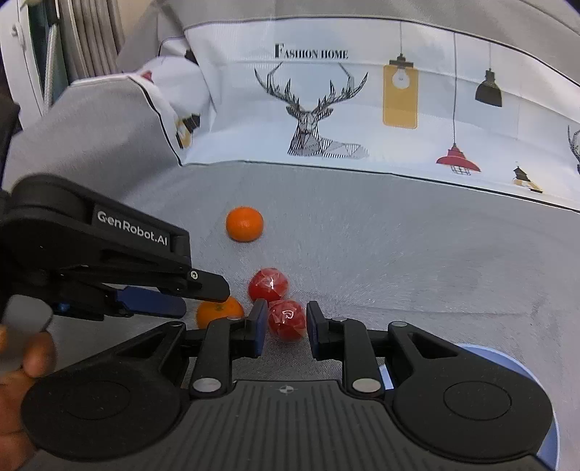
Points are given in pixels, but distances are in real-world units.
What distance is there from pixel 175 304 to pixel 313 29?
468mm

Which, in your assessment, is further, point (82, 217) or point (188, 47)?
point (188, 47)

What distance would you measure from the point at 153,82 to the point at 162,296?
34.4 cm

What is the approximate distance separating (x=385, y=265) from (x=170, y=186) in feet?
1.025

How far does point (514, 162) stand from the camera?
343 millimetres

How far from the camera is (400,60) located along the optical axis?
35.0 cm

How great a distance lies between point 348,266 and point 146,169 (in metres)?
0.310

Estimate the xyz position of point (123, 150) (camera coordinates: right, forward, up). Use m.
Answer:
(-0.215, 0.292, 0.121)

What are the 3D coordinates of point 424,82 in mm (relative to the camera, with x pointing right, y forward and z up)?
(231, 355, 270)

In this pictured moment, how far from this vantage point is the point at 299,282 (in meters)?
0.242

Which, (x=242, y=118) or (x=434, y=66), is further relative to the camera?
(x=242, y=118)

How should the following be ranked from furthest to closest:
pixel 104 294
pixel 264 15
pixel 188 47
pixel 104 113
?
pixel 188 47 → pixel 264 15 → pixel 104 113 → pixel 104 294

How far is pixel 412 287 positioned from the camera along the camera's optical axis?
226 mm

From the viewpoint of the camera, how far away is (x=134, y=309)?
6.37 inches

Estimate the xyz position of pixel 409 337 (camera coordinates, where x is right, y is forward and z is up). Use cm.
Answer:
(4.1, 8.1, -3.2)

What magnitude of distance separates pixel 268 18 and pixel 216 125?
23.2 centimetres

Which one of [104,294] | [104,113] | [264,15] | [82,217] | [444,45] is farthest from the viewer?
[264,15]

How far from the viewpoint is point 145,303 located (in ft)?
0.559

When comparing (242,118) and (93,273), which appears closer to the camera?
(93,273)

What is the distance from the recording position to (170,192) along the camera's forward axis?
1.171ft

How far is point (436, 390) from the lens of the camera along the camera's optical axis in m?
0.050

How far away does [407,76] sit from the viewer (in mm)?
360

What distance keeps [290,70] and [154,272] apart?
430 mm
